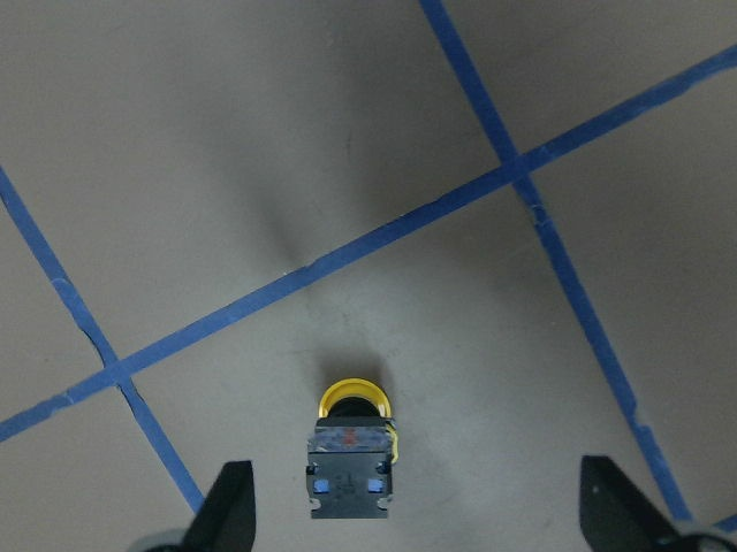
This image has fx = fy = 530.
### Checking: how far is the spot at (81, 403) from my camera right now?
I'd estimate 29.8 centimetres.

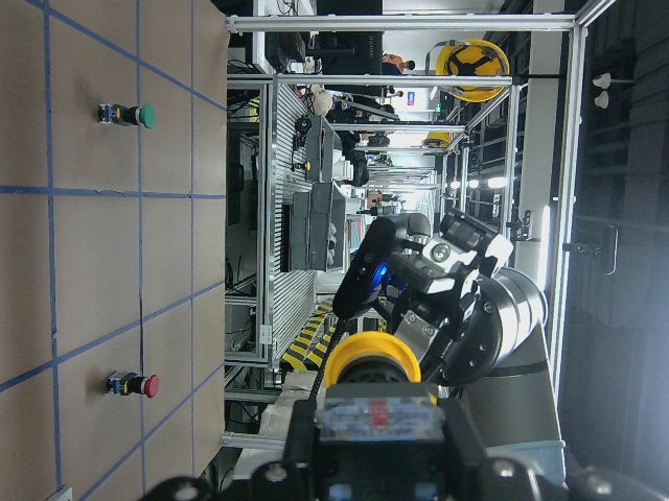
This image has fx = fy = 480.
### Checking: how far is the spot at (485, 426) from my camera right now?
I'd estimate 41.2 centimetres.

